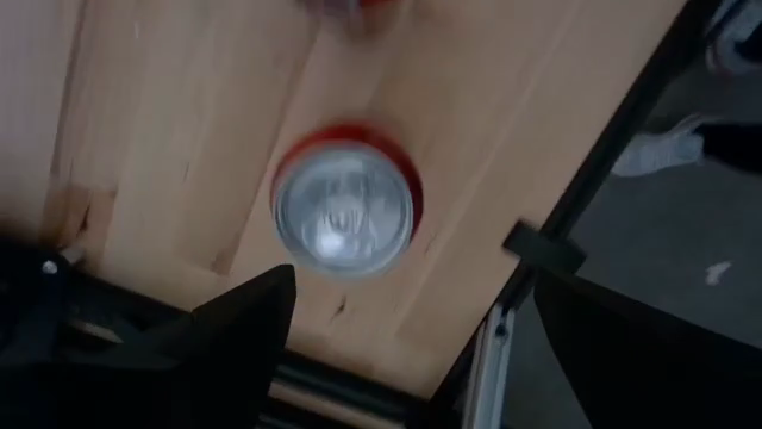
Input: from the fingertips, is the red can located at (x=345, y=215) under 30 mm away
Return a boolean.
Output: False
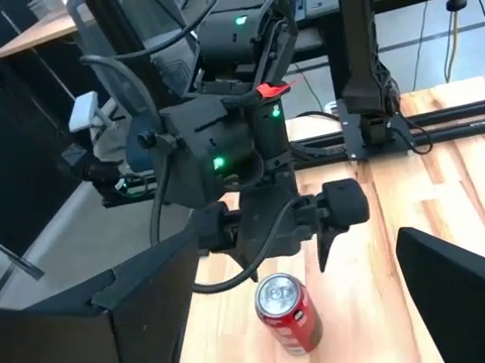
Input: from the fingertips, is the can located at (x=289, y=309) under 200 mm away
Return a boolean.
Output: False
